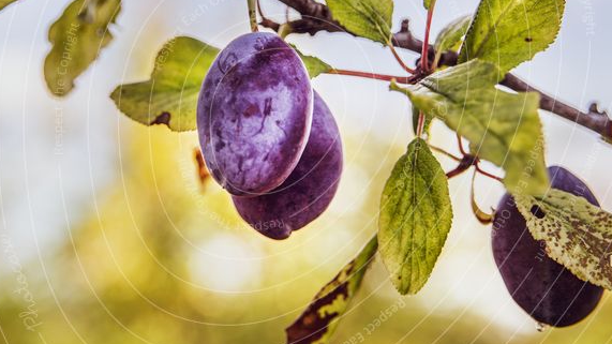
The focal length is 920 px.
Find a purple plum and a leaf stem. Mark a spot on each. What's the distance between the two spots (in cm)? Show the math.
Purple plum: at (253, 114), depth ≈ 22.1 cm
Leaf stem: at (371, 75), depth ≈ 24.7 cm
Difference in the image plane ≈ 3.3 cm
Depth difference = 24.7 - 22.1 = 2.6 cm
Distance = sqrt(difference in the image plane^2 + depth difference^2) = sqrt(3.3^2 + 2.6^2) = 4.2 cm
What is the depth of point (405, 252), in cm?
24.3
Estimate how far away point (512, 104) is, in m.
0.203
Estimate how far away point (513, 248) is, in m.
0.270
